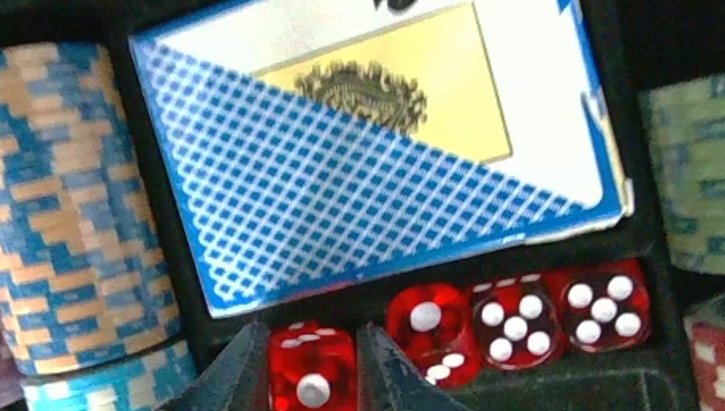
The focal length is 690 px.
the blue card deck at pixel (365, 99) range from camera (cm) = 14.2
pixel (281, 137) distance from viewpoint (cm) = 14.5
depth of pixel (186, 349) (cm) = 15.3
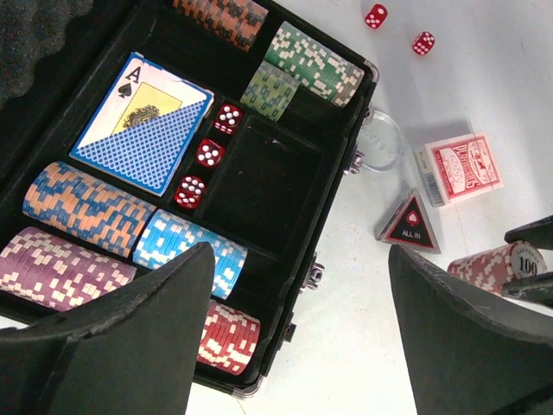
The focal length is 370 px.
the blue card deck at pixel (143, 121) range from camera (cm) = 27.4
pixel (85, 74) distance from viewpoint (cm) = 25.8
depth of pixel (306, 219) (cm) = 28.8
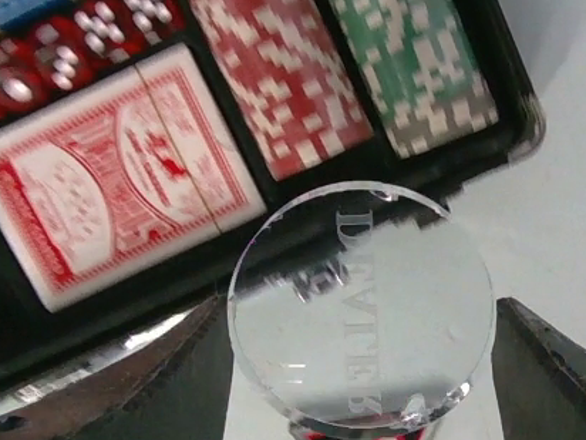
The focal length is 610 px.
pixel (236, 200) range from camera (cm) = 22.9
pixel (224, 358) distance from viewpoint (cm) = 13.6
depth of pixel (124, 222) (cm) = 23.2
